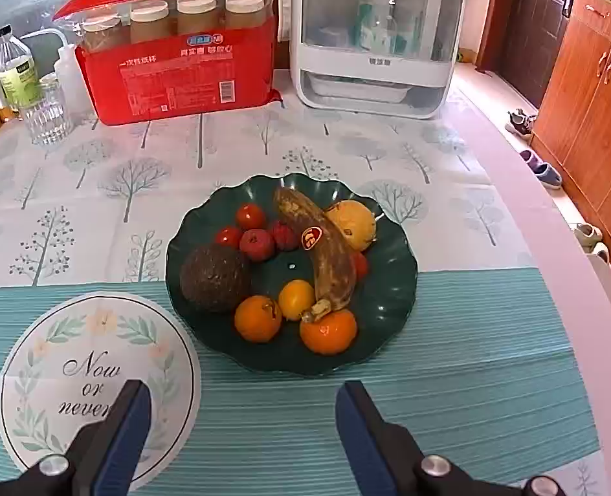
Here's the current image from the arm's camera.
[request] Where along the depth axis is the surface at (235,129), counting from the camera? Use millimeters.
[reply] Close to 565 mm.
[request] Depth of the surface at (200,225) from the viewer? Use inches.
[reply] Depth: 16.0 in.
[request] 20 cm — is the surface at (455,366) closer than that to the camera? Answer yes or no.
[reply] No.
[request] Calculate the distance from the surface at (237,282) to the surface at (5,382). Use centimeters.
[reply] Best guess: 25.0 cm.
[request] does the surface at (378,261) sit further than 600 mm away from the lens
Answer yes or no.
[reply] No.
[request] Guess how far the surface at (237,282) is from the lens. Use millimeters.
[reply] 323 mm.
